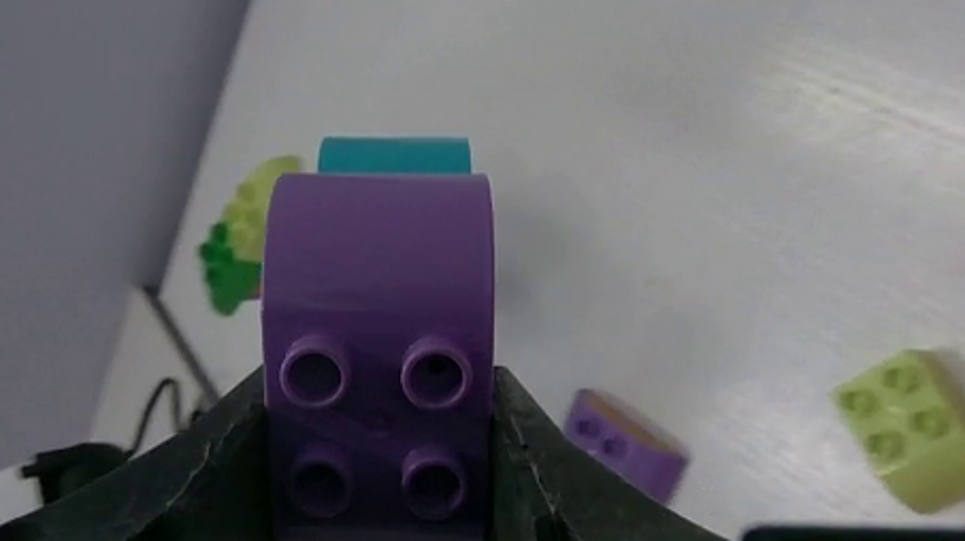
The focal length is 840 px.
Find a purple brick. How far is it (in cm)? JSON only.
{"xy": [380, 263], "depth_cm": 11.5}
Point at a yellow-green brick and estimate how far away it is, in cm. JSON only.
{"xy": [927, 450], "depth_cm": 27.3}
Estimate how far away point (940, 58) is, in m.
0.292
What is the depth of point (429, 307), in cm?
11.2
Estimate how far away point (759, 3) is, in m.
0.348
